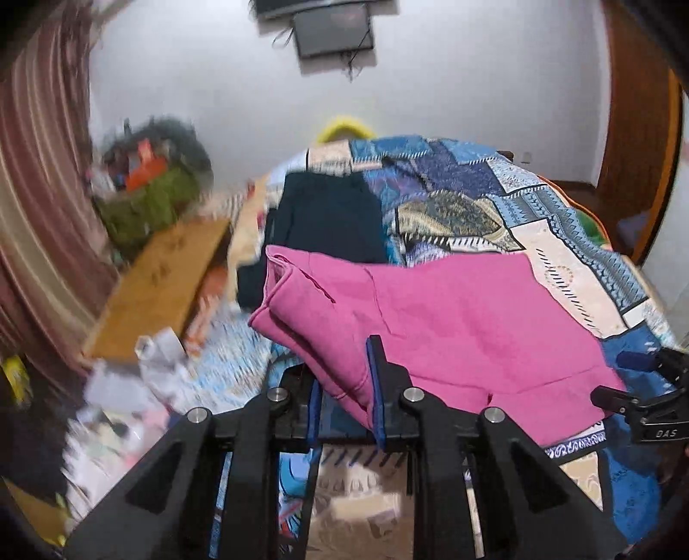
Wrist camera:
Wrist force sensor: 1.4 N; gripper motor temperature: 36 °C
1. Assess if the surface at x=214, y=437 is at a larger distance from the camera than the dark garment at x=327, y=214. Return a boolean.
False
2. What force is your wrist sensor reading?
1.4 N
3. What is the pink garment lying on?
The patchwork bed cover
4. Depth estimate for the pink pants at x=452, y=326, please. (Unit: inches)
7.2
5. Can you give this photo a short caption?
A gripper reaches toward clothing laid out on a bed in a cluttered room.
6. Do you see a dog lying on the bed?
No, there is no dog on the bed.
